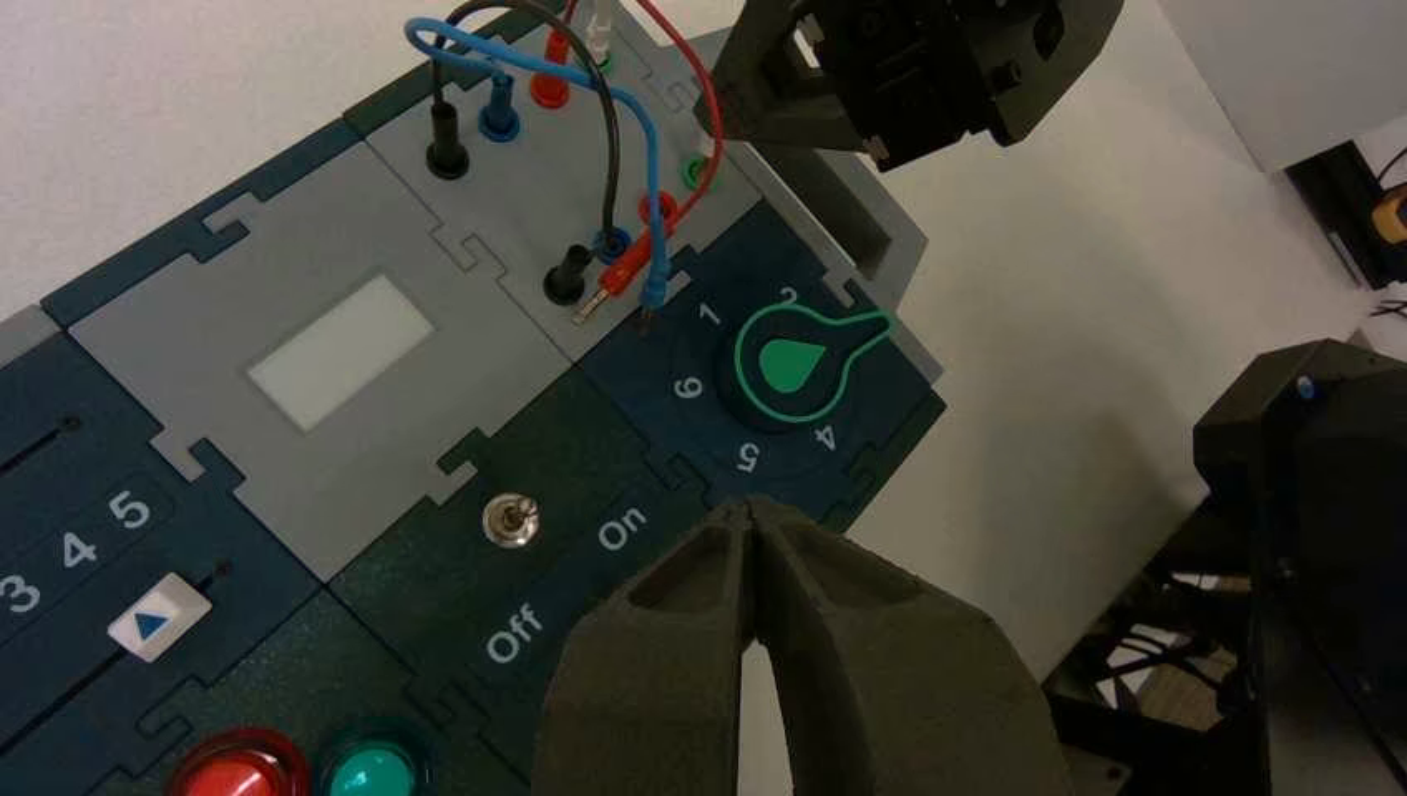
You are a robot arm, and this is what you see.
Find the true width of the toggle switch located at 511,521. In millimeters, please. No need to be exact. Say it as you would aloud.

Seventeen millimetres

Let me know the depth of the toggle switch located at 511,521. In millimeters, please. No need to be exact. Say it as you would aloud.

Two hundred twenty-three millimetres

